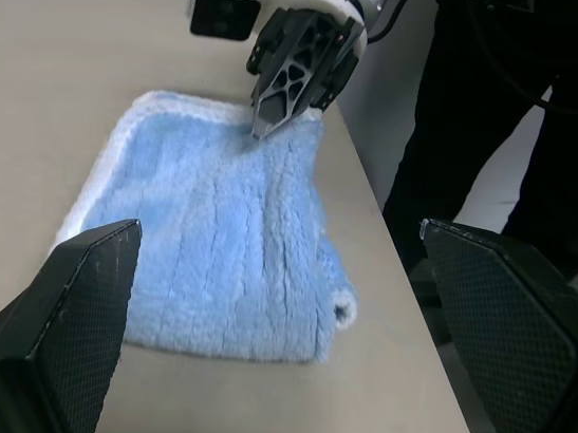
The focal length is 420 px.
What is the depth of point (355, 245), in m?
0.226
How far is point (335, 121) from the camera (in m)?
0.338
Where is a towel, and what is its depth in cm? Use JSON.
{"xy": [240, 278], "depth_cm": 18.6}
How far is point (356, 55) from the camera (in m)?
0.247
